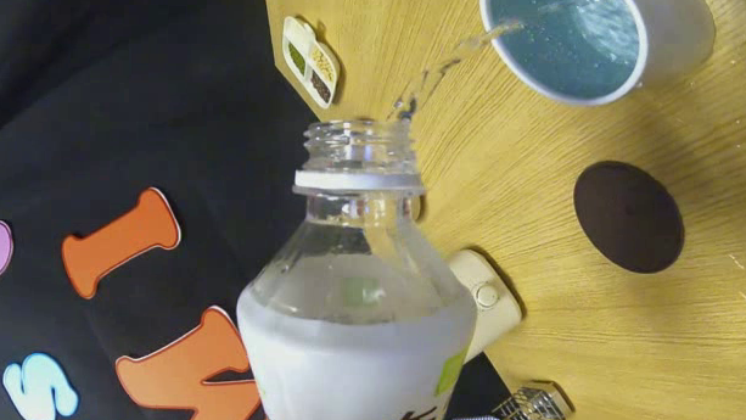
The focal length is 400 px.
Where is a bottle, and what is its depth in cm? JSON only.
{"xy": [354, 358], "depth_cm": 7.9}
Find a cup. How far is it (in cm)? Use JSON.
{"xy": [581, 23], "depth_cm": 17.4}
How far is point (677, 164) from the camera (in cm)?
19.7
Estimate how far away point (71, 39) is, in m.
0.677
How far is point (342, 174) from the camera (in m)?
0.088
